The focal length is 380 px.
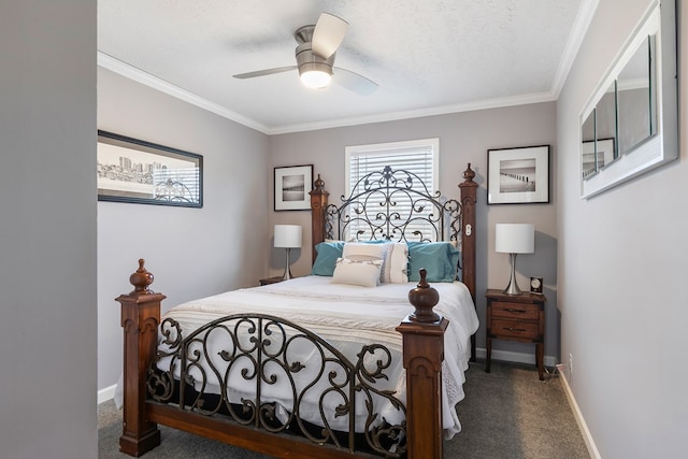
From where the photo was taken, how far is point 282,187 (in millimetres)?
4840

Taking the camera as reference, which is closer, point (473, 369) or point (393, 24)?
point (393, 24)

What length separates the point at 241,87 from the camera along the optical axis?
3.50 metres

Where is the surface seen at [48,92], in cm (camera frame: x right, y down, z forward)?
(-52, -24, 67)

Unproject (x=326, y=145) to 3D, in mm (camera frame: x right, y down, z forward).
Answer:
(-216, -1021, 4613)

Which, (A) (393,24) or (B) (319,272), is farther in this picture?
(B) (319,272)

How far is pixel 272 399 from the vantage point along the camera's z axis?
1948mm

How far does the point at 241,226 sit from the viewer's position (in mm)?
4434

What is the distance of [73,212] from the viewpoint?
707mm

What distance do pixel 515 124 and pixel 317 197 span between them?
7.32 ft

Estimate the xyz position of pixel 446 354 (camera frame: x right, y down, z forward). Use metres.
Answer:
(0.52, 0.63, 1.93)

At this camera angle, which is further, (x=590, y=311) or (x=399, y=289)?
(x=399, y=289)

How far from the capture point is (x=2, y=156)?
60cm

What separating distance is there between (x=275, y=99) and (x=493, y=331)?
120 inches

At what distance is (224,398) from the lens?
2029mm

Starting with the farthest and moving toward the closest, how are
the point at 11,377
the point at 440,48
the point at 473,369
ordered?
the point at 473,369, the point at 440,48, the point at 11,377

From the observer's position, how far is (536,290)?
353 cm

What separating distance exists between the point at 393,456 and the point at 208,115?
11.7ft

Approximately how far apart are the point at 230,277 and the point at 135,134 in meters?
1.79

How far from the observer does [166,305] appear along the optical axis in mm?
3465

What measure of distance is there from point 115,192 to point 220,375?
5.87 ft

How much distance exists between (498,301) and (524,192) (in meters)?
1.11

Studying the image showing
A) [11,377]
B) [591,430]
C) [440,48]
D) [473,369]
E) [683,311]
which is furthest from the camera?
[473,369]
